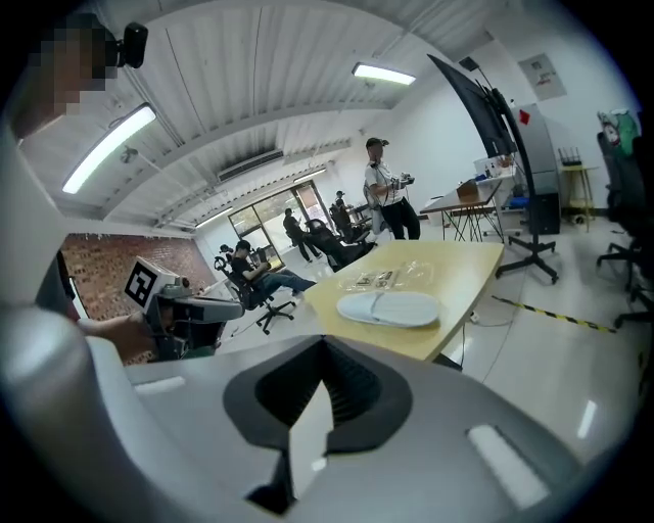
Of point (258, 235) and point (426, 169), the shallower in depth is point (426, 169).
Of point (198, 269) and point (234, 132), the one farther from the camera is point (198, 269).
Comparing point (264, 167) with point (200, 308), the nearer to the camera is point (200, 308).
The estimated depth of point (418, 146) from the camera is eight feet.
